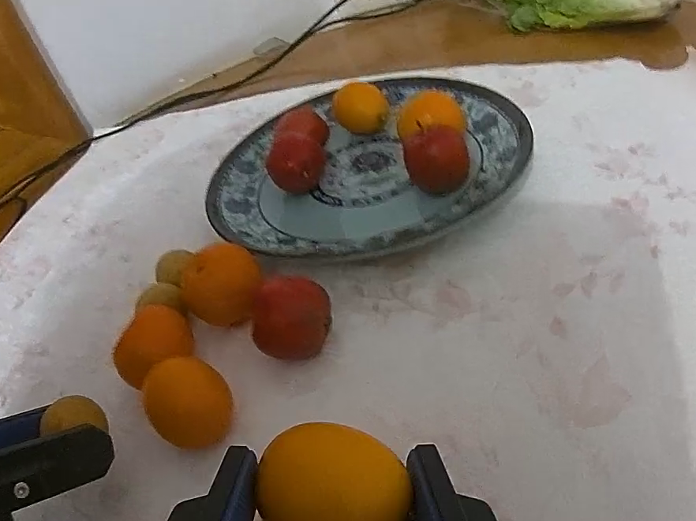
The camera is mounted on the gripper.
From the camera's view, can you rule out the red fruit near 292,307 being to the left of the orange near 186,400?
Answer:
Yes.
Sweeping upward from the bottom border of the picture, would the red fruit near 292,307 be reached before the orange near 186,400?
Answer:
No.
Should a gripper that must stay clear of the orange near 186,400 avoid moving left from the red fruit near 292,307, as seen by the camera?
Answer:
Yes.
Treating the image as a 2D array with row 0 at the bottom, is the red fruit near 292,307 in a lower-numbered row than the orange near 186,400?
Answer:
No.
